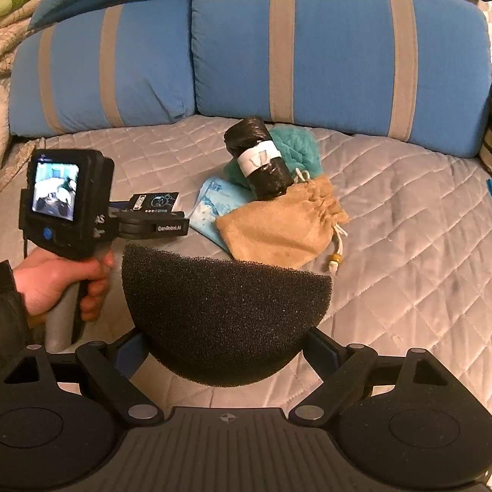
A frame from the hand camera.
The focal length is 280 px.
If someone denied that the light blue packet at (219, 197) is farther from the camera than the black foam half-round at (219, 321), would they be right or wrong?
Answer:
wrong
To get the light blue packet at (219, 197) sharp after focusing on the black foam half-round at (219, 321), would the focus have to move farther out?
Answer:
yes
